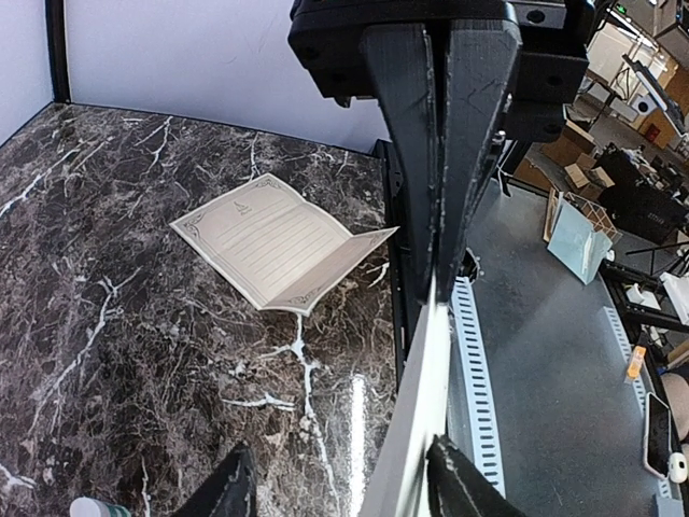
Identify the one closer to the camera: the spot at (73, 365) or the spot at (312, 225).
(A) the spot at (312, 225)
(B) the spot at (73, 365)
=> (B)
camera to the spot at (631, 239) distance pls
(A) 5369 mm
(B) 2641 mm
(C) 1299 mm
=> (B)
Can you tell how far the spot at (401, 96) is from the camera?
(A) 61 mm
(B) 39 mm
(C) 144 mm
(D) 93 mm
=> (D)
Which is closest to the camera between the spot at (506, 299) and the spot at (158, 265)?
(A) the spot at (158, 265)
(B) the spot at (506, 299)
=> (A)
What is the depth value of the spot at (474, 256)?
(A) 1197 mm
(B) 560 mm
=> (B)
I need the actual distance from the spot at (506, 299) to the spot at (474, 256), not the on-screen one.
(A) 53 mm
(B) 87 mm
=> (B)
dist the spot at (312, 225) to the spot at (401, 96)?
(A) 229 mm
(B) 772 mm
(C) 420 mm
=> (C)
